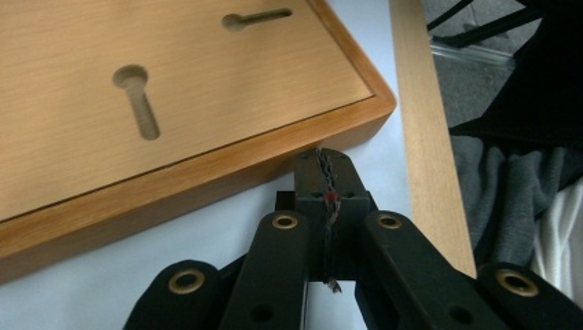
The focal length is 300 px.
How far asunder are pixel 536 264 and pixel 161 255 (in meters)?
0.194

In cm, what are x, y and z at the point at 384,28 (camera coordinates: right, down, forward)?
(5.1, -7.6, 16.5)

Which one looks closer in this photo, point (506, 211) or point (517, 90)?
point (506, 211)

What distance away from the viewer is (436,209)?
5.54 inches

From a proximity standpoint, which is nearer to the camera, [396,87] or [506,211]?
[396,87]

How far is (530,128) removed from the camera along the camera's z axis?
0.236 metres

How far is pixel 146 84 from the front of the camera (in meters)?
0.101

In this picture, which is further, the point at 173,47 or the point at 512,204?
the point at 512,204

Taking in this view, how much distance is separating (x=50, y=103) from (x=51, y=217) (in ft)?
0.123

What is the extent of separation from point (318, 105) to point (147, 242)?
0.076m

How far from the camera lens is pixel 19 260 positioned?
79 millimetres

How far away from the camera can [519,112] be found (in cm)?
26.2

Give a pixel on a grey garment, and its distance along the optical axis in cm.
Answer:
(509, 186), 19.2 cm

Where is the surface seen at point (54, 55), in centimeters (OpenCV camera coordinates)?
(-8.0, -3.7, 10.0)

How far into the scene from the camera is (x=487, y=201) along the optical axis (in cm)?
19.0

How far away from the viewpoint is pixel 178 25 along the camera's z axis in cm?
11.4

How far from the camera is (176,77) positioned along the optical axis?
0.104 m

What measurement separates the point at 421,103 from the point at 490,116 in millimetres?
170
